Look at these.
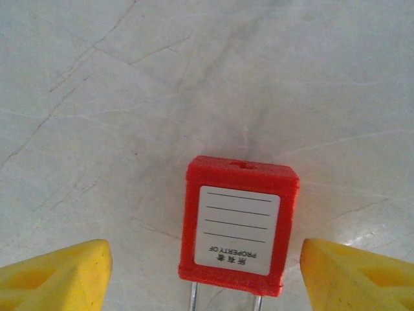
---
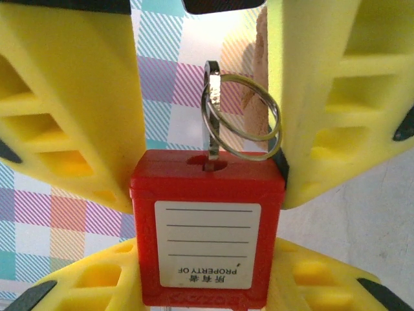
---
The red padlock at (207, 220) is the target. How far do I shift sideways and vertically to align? 0.0 centimeters right, 3.0 centimeters up
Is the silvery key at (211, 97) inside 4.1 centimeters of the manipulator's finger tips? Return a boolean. False
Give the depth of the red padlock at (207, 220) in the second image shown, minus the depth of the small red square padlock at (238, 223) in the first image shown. -2.4 centimeters
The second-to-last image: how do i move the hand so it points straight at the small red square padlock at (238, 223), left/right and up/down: 1.1 centimeters right, 1.3 centimeters up
